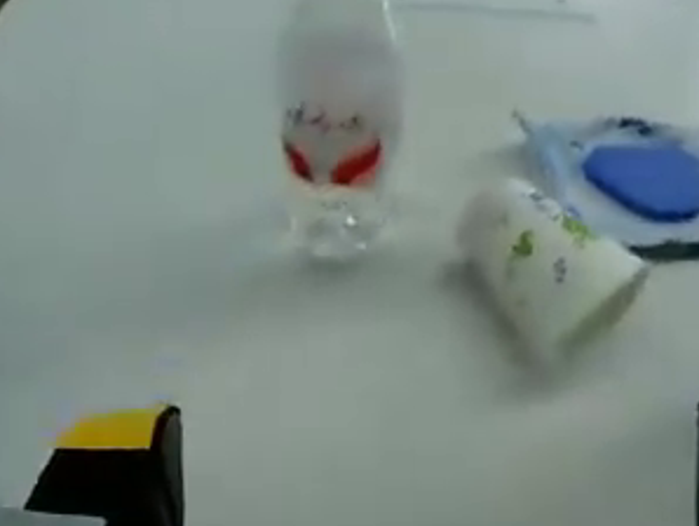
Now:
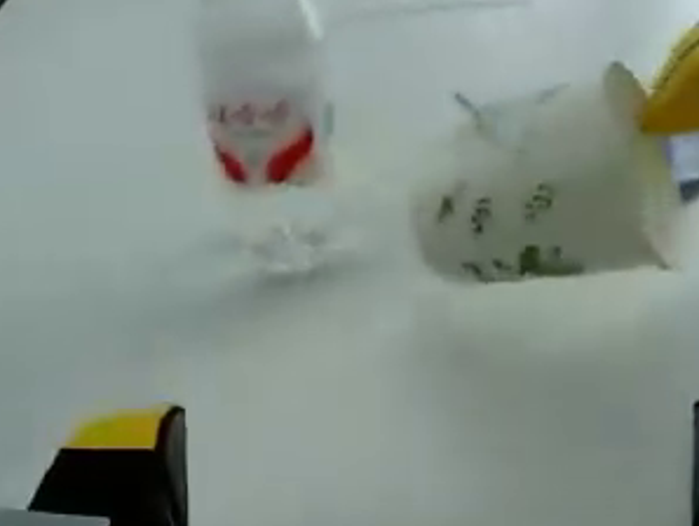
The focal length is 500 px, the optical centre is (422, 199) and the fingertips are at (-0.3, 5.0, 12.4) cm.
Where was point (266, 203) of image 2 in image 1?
[325, 197]
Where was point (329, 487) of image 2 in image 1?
[338, 466]
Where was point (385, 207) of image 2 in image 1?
[435, 211]
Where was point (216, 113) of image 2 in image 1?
[292, 114]
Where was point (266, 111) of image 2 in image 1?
[341, 123]
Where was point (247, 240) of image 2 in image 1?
[297, 222]
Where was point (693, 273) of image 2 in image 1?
out of view
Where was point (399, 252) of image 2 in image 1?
[443, 256]
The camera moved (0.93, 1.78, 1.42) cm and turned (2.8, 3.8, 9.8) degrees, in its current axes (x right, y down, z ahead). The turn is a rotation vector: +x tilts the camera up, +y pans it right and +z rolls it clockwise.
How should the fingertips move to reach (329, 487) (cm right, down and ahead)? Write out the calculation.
Same point in image 1: (338, 466)
Lens distortion: too large to triangulate
Depth ~ 17.4 cm
Right of the camera ~ -3.7 cm
Down from the camera ~ 11.5 cm
Offset = (right, down, depth) - fingertips = (-3.7, 11.5, 17.4) - (-0.3, 5.0, 12.4) = (-3.4, 6.5, 5.0) cm
Between the fingers? no
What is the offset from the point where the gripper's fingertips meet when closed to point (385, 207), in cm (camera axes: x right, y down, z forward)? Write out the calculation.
Same point in image 1: (435, 211)
Lens distortion: small
With the camera's turn undone = (435, 211) rotated by (-2.8, -3.8, -9.8) degrees = (406, 236)
Disparity in y = 236 - 207 = 29 px
Pixels from centre = 236 - 199 = 37 px
Depth = (focal length * move down - pixels from centre * move ahead) / disparity = (500 * 1.78 - 37 * 1.42) / 29 = (890 - 52.54) / 29 = 837.46 / 29 = 28.9 cm
Right of the camera = (x - centre x) * depth / focal length = (385 - 422) * 28.9 / 500 = -2.1 cm
Down from the camera = (y - centre y) * depth / focal length = (207 - 199) * 28.9 / 500 = 0.5 cm
Offset = (right, down, depth) - fingertips = (-2.1, 0.5, 28.9) - (-0.3, 5.0, 12.4) = (-1.8, -4.5, 16.5) cm
Between the fingers? no
